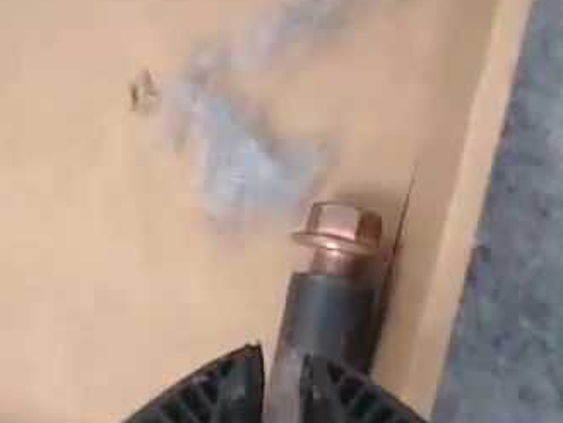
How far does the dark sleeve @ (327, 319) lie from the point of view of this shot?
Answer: The dark sleeve @ (327, 319) sits about 18.5 centimeters away.
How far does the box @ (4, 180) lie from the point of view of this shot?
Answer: The box @ (4, 180) sits about 21.1 centimeters away.
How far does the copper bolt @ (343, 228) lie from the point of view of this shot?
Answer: The copper bolt @ (343, 228) sits about 19.0 centimeters away.
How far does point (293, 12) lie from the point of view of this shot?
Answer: Point (293, 12) sits about 21.4 centimeters away.
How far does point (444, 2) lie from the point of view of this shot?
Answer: Point (444, 2) sits about 21.4 centimeters away.
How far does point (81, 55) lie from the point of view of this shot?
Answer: Point (81, 55) sits about 21.4 centimeters away.
